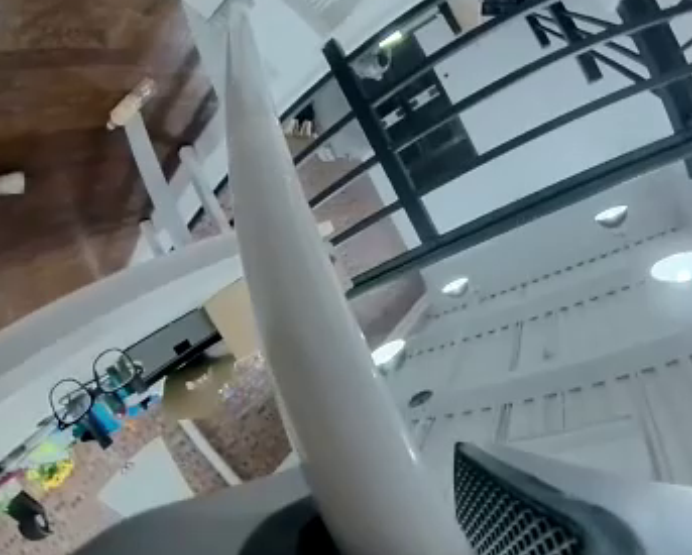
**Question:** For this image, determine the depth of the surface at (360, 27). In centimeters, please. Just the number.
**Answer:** 94.2

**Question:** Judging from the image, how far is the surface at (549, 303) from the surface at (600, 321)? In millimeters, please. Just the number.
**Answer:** 1067

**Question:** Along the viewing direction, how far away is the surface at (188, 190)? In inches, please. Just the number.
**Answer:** 67.2

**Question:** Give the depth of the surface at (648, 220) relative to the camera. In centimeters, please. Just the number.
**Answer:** 372.2

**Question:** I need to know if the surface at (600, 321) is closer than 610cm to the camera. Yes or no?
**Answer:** yes

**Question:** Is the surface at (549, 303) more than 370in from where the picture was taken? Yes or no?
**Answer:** no

